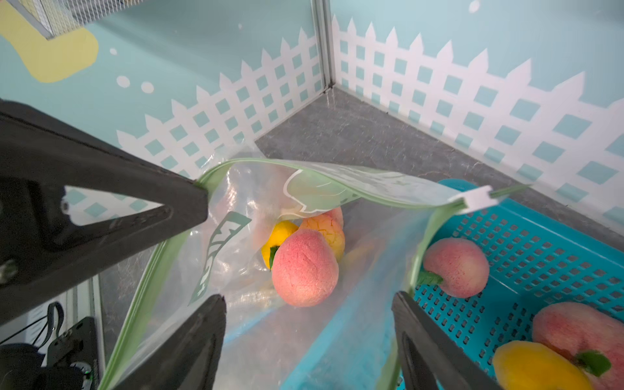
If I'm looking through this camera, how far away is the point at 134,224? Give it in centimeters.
9.8
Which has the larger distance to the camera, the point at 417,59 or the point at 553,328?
point at 417,59
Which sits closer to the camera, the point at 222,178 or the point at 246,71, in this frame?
point at 222,178
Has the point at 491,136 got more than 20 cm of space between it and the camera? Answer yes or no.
yes
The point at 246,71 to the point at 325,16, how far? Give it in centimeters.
24.6
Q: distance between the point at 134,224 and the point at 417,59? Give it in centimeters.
54.1
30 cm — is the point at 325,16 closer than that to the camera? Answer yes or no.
no
